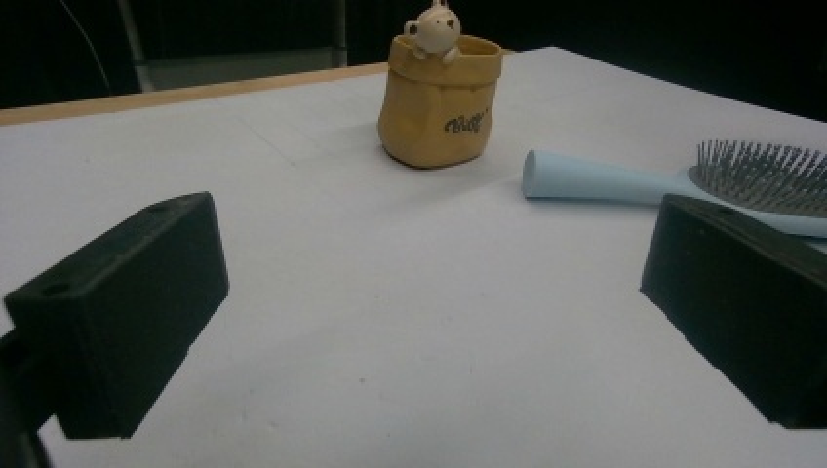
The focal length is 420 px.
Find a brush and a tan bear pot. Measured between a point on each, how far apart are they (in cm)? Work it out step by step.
Brush: pixel (761, 180), depth ≈ 27.1 cm
Tan bear pot: pixel (435, 116), depth ≈ 27.7 cm
Offset in the image plane ≈ 21.5 cm
Depth offset = 27.7 − 27.1 = 0.6 cm
Total distance = √(offset in the image plane² + depth offset²) = √(21.5² + 0.6²) = 21.5 cm
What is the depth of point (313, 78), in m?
0.48
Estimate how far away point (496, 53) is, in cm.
28.0
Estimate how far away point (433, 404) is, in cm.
15.3
